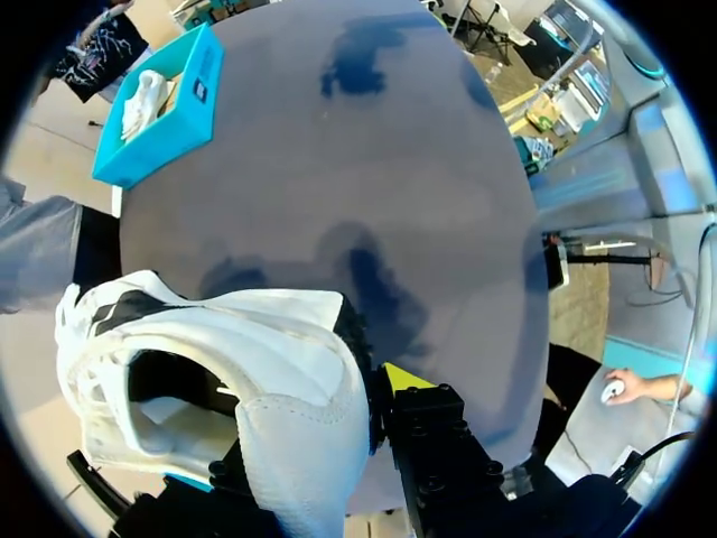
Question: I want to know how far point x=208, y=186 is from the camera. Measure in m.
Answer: 0.375

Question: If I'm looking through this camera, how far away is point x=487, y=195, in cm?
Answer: 38.5

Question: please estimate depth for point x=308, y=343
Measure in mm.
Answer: 86

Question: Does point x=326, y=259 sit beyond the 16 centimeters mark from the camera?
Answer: Yes

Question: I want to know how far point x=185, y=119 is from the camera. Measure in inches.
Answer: 10.7

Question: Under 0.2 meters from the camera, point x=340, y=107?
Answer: No

